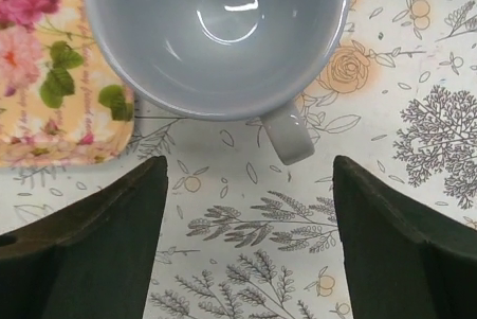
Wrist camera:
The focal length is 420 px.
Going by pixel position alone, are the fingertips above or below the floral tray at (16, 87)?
In the shot, the fingertips are below the floral tray at (16, 87).
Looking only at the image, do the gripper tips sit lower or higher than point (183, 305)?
In the image, the gripper tips appear higher than point (183, 305).
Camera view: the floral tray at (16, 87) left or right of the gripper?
Left, that's it.
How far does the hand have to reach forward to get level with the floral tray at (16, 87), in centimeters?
About 7.6 cm along the axis.
